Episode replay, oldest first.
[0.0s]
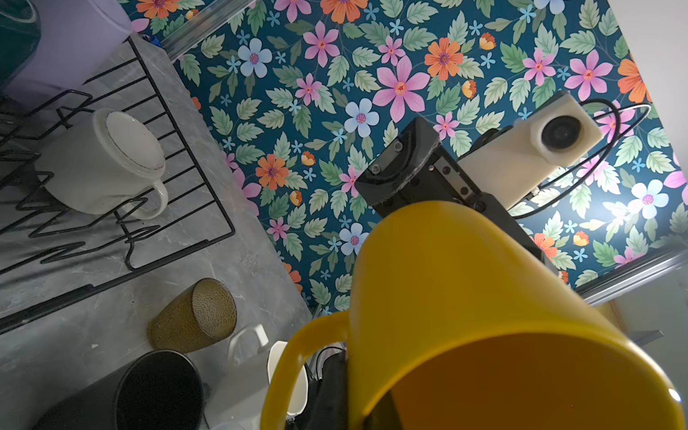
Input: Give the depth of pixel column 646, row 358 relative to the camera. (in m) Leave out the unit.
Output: 0.063
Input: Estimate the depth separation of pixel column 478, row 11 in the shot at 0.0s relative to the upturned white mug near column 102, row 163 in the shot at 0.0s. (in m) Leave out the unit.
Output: 0.360
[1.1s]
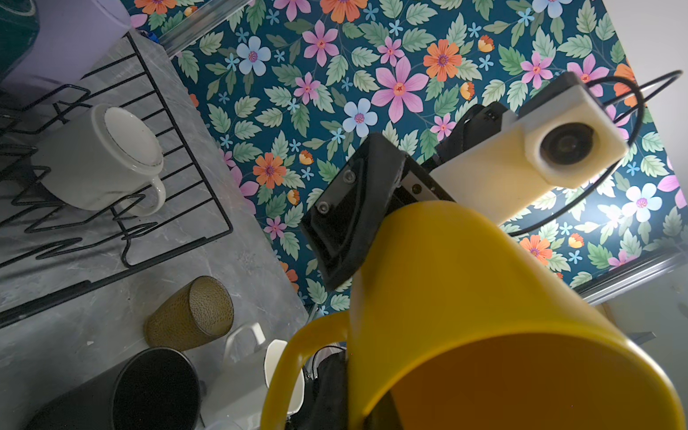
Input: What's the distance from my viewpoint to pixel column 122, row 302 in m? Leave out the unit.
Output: 0.363
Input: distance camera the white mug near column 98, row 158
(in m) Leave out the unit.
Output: 0.302
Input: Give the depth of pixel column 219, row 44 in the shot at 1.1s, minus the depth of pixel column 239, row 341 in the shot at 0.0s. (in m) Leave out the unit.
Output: 0.358
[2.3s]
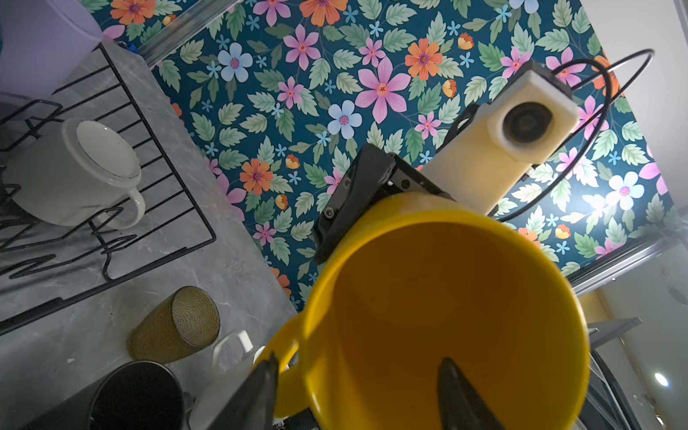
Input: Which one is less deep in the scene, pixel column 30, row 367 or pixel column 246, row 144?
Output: pixel column 30, row 367
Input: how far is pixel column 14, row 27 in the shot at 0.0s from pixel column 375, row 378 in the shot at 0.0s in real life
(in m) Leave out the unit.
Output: 0.350
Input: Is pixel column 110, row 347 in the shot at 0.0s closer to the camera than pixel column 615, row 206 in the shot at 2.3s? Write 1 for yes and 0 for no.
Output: 1
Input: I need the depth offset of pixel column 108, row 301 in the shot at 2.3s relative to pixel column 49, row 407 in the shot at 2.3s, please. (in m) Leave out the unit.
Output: 0.090
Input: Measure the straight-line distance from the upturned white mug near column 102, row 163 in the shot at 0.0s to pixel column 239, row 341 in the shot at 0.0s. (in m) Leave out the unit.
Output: 0.246
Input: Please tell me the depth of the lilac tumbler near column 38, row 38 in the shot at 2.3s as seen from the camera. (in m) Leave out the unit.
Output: 0.297
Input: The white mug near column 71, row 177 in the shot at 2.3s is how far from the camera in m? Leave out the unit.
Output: 0.301
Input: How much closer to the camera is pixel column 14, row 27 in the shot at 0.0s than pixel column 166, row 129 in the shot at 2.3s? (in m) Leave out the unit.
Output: 0.415
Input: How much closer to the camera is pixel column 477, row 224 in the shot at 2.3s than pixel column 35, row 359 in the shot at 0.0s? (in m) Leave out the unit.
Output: 0.191
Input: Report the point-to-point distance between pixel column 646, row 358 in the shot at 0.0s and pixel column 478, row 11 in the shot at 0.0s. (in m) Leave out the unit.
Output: 0.806
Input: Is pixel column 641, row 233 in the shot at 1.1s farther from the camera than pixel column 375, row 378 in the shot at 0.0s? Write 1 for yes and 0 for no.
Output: 1
